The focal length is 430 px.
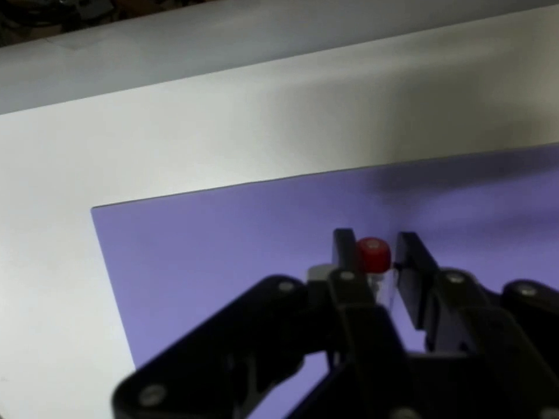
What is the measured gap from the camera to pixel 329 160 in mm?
222

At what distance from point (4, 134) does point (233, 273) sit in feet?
0.471

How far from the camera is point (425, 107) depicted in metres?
0.210

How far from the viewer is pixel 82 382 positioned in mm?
275

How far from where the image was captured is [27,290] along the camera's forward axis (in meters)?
0.262

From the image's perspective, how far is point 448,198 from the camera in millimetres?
221

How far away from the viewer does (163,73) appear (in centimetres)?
22.0

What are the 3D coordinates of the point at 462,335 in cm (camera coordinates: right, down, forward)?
(4.3, 3.0, 9.8)

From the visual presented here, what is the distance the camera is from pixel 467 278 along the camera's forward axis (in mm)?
125

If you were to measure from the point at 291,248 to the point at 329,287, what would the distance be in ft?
0.380

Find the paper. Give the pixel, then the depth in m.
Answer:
[205,251], 0.243 m

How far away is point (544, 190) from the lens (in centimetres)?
21.4

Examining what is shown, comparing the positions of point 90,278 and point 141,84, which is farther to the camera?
point 90,278

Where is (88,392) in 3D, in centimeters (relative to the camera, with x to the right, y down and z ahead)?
(-12.0, 11.6, 27.6)

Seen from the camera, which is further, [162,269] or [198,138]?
[162,269]

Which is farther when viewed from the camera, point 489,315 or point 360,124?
point 360,124

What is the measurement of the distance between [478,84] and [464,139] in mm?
27

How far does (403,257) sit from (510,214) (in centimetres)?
10.0
